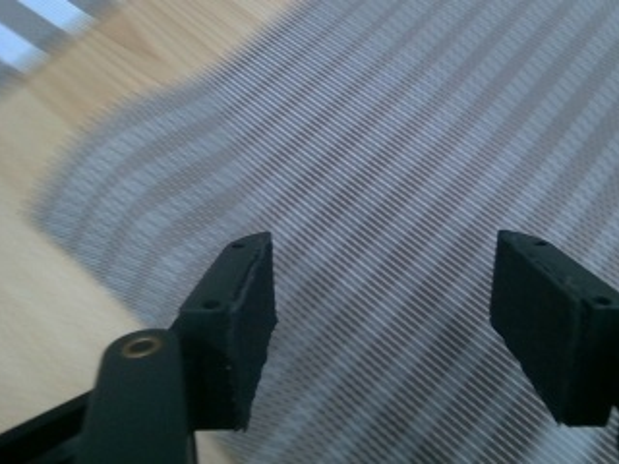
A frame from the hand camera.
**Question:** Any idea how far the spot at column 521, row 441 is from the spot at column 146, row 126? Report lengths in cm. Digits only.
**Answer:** 16.2

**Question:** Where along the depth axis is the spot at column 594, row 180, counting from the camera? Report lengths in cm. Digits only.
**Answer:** 14.1

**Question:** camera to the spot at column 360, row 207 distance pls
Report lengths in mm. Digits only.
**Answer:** 144

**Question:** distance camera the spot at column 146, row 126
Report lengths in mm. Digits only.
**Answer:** 159

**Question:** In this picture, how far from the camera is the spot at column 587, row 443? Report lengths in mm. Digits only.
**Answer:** 93

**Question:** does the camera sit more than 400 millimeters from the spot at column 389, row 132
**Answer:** Nope.

